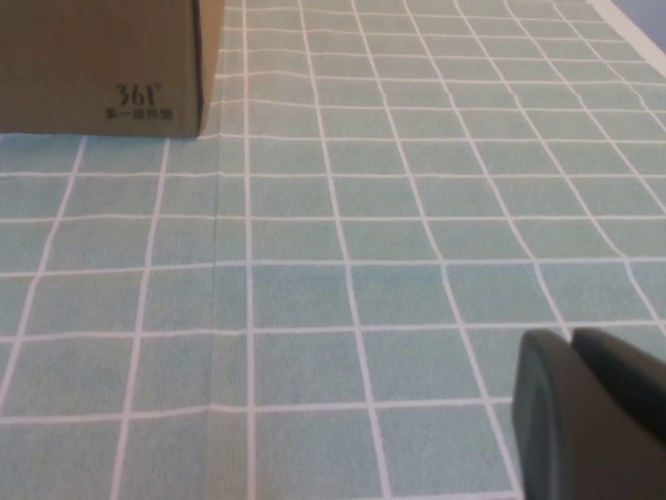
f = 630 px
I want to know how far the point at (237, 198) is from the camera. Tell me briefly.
I'd estimate 34.5 cm.
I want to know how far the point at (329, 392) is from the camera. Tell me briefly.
I'd estimate 25.7 cm.
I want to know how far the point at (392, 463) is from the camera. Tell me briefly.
I'd estimate 23.6 cm.
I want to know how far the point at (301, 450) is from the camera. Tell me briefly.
I'd estimate 23.7 cm.
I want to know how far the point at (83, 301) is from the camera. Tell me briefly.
I'd estimate 28.2 cm.
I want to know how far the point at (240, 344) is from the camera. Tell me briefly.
I'd estimate 27.0 cm.
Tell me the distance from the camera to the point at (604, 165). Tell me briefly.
I'd say 39.8 cm.
